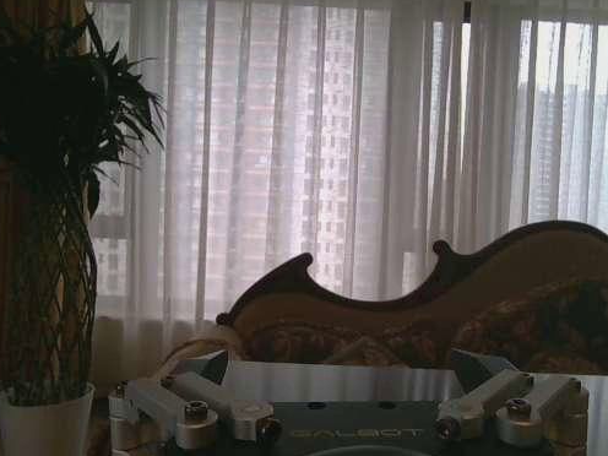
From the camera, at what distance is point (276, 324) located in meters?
1.702

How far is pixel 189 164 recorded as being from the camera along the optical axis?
2507 millimetres

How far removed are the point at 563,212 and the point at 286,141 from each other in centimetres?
152.0

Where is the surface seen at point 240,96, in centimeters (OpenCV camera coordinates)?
(-32.1, -66.9, 249.8)

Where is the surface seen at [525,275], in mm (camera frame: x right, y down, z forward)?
(869, 186, 1868)

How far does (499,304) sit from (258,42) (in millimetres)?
1729

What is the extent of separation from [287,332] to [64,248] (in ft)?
3.058

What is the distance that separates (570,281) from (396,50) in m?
1.460

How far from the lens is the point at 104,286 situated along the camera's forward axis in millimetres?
2536

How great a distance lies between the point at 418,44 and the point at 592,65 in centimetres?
94.5

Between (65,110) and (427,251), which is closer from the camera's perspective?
(65,110)

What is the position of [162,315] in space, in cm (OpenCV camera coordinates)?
(-73.5, 45.7, 250.9)

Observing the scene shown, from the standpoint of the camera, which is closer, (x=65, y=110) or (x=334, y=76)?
(x=65, y=110)

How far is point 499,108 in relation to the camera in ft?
8.365

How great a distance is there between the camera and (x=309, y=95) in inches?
98.91

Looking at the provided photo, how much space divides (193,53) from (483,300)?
1.843 m

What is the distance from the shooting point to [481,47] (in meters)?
2.548

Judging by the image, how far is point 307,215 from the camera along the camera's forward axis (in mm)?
2513

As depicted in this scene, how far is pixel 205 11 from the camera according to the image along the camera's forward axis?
2508mm

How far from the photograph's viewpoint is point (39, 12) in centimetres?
235.3
